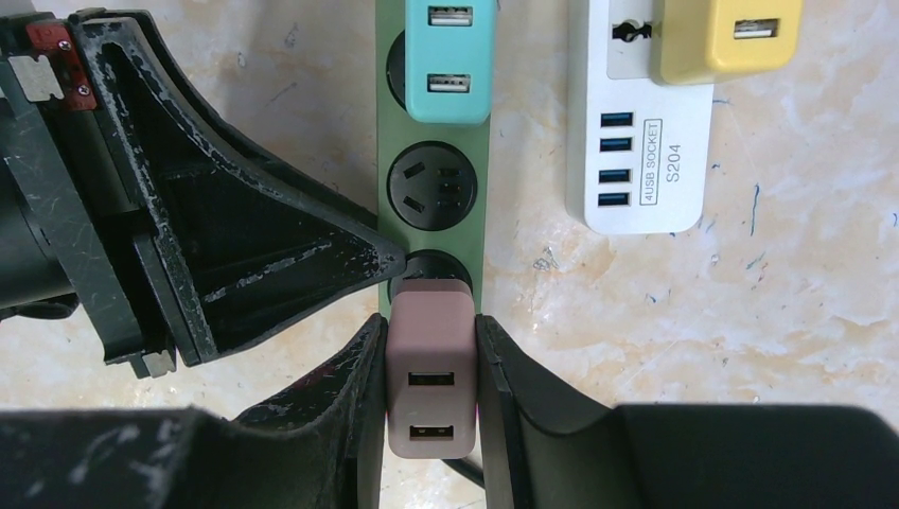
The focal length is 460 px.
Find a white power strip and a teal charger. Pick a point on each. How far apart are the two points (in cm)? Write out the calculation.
White power strip: pixel (638, 119), depth ≈ 17.7 cm
Teal charger: pixel (451, 25), depth ≈ 12.8 cm
Difference across the image ≈ 7.4 cm
Depth difference = 17.7 − 12.8 = 4.9 cm
Straight-line distance = √(difference across the image² + depth difference²) = √(7.4² + 4.9²) = 8.9 cm
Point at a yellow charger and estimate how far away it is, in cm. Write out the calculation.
Pixel: (728, 39)
Edge pixels: (658, 42), (796, 42)
Apparent size = 796 − 658 = 138 px
Actual size ≈ 4.1 cm
Depth = focal length × actual size / apparent size = 460 × 4.1 / 138 = 13.7 cm
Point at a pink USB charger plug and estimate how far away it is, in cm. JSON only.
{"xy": [432, 347], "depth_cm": 12.1}
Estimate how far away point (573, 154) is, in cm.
20.1
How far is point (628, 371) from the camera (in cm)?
24.0
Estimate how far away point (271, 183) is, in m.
0.141
